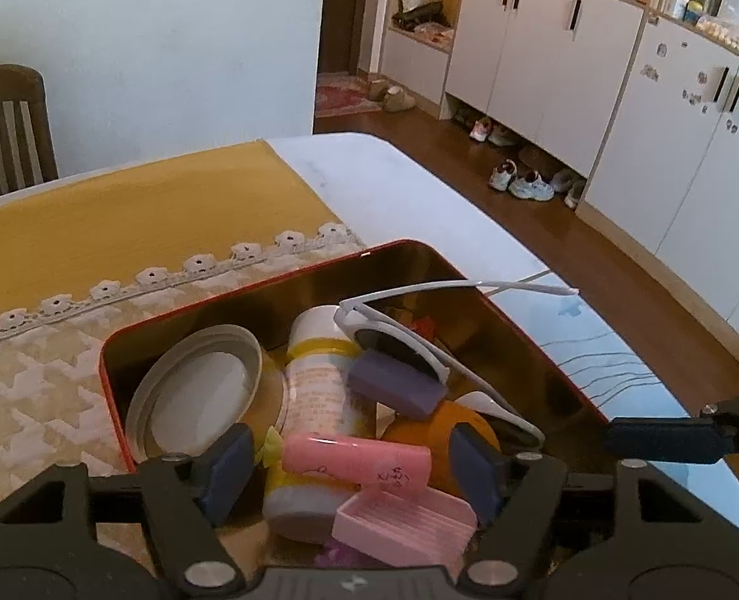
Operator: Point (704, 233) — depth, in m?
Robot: 1.455 meters
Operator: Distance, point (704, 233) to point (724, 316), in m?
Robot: 0.320 meters
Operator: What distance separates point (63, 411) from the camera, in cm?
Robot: 22.4 centimeters
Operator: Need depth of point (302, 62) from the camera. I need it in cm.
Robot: 113.6 centimeters
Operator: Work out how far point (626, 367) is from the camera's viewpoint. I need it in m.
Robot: 0.310 meters
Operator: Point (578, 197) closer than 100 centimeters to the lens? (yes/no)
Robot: no
